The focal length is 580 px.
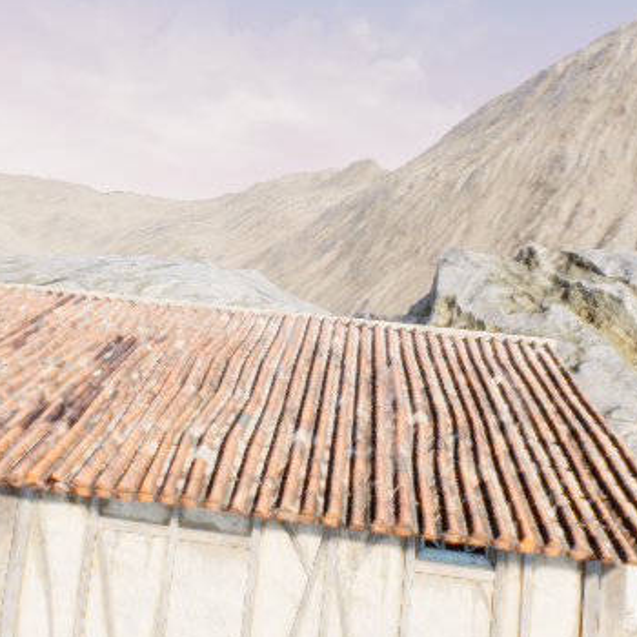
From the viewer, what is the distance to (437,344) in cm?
823

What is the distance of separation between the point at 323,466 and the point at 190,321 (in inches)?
142

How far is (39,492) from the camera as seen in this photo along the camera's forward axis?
5850 mm

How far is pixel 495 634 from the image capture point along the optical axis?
558 cm

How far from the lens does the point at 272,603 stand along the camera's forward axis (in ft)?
18.8

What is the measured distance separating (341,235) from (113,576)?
185 feet

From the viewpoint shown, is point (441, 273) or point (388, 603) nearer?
point (388, 603)

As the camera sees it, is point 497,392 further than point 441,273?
No

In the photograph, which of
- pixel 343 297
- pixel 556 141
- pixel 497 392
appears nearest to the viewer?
pixel 497 392

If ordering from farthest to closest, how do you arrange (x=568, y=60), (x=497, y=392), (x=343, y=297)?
(x=568, y=60) > (x=343, y=297) > (x=497, y=392)

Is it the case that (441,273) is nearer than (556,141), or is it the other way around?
(441,273)

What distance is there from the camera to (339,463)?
5.35m

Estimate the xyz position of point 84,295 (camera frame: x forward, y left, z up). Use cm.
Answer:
(883, 355, 39)

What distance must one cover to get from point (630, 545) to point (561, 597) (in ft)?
3.54

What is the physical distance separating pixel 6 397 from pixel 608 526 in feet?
18.5

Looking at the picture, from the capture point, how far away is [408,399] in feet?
22.0

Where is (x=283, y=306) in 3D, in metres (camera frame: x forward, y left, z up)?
(24.24, 1.48, 0.62)

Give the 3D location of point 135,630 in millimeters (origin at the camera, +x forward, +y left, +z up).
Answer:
(5811, 1693, -2826)

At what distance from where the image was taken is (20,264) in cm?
2142

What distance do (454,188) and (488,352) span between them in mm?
48687

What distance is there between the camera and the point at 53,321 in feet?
26.0

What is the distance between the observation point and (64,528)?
584 centimetres

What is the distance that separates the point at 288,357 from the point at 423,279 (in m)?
36.5
